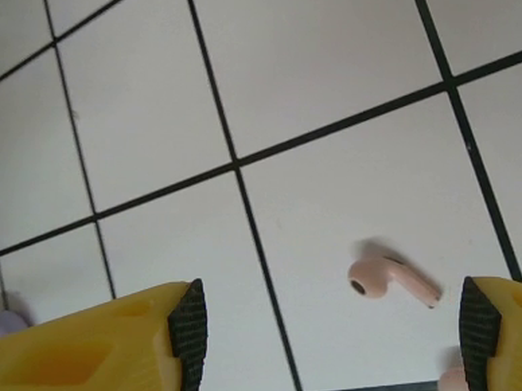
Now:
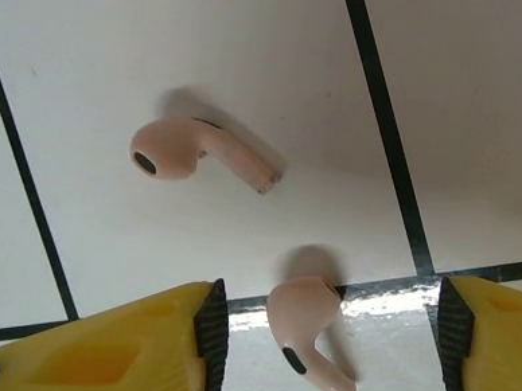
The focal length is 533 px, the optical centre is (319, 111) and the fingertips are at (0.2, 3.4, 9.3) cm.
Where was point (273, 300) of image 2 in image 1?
[442, 383]
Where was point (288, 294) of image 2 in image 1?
[452, 379]
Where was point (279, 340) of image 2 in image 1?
out of view
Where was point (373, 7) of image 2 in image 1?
[496, 188]
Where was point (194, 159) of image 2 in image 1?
[385, 284]
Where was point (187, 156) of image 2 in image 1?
[382, 282]
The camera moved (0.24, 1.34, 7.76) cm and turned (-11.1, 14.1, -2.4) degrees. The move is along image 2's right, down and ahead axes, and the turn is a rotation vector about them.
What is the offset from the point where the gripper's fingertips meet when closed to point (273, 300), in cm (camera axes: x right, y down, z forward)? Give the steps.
Same point in image 1: (442, 383)
Lens distortion: small
With the camera's turn undone = (442, 383) rotated by (11.1, -14.1, 2.4) degrees = (296, 260)
Parallax in y = 260 - 300 = -40 px
Pixels from centre = 260 - 111 = 149 px
Depth = (focal length × move down - pixels from centre × move ahead) / parallax = (533 × 1.34 - 149 × 7.76) / (-40) = (714.22 - 1156.24) / (-40) = -442.02 / (-40) = 11.1 cm
Right of the camera = (x - centre x) × depth / focal length = (273 - 319) × 11.1 / 533 = -1.0 cm
Down from the camera = (y - centre y) × depth / focal length = (300 - 111) × 11.1 / 533 = 3.9 cm
Offset = (right, down, depth) - fingertips = (-1.0, 3.9, 11.1) - (0.2, 3.4, 9.3) = (-1.2, 0.5, 1.8) cm
Between the fingers? maybe
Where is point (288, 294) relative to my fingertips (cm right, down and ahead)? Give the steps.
Same point in image 1: (452, 379)
Lens distortion: small, but the shift is too small to rely on once the turn is undone
Estimated depth ≈ 11.9 cm
Right of the camera = (x - centre x) × depth / focal length = (288 - 319) × 11.9 / 533 = -0.7 cm
Down from the camera = (y - centre y) × depth / focal length = (294 - 111) × 11.9 / 533 = 4.1 cm
Offset = (right, down, depth) - fingertips = (-0.7, 4.1, 11.9) - (0.2, 3.4, 9.3) = (-0.9, 0.7, 2.6) cm
Between the fingers? no
